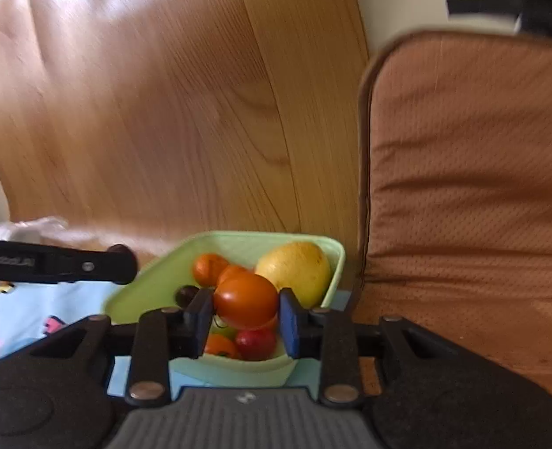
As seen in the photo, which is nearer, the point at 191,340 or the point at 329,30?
the point at 191,340

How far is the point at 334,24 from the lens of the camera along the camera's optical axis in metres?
0.22

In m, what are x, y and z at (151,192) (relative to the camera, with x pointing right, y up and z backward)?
(-0.155, 0.039, -0.388)

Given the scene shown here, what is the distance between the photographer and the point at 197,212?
15.00 inches

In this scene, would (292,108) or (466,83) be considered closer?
(466,83)

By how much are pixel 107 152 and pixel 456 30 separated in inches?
15.89

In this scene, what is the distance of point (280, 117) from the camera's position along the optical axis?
0.948 feet

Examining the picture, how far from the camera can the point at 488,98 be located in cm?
20.4

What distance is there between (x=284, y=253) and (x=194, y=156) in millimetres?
154

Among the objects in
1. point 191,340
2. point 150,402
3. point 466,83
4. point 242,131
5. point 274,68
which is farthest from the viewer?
point 242,131

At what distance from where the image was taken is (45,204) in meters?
0.51

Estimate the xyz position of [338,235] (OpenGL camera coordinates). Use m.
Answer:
(0.063, -0.011, -0.330)

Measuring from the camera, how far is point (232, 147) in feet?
1.06

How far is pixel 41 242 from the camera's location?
0.44m

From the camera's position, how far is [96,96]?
33.0cm

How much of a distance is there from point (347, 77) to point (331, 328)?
0.740 feet

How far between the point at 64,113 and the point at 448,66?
45.6cm

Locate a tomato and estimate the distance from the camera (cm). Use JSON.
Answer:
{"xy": [246, 299], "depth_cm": 13.0}
